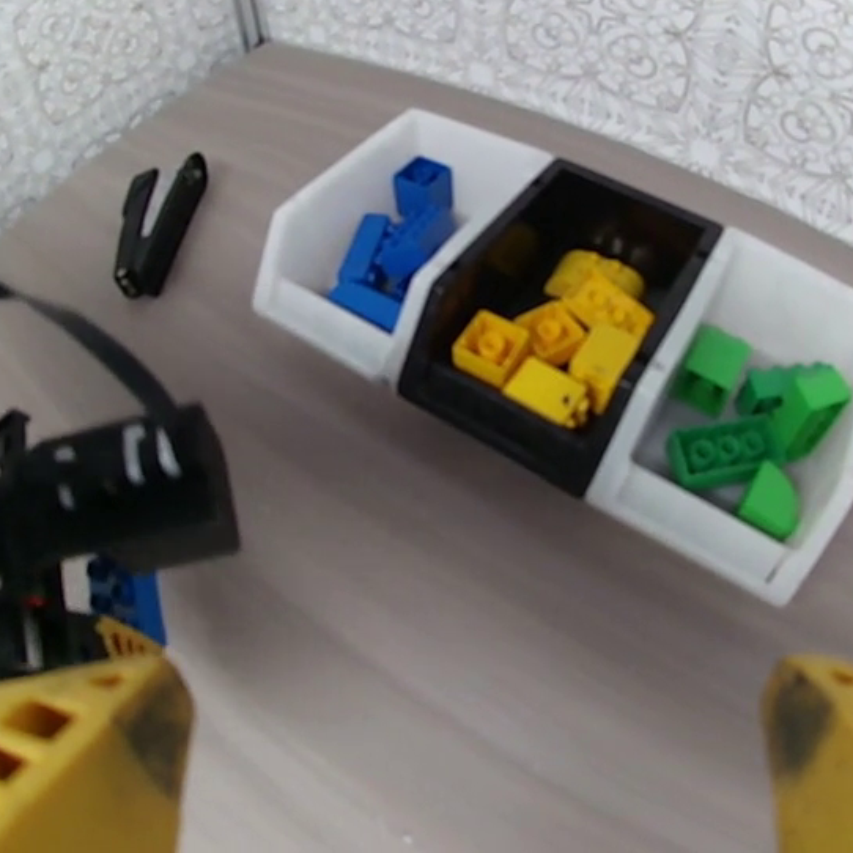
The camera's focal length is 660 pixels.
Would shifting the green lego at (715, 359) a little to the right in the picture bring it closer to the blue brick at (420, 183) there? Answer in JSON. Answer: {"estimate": "no"}
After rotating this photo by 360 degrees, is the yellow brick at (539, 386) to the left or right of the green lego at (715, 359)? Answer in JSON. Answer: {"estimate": "left"}
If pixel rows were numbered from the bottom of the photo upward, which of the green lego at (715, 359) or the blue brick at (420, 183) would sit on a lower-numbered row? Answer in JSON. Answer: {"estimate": "the green lego"}
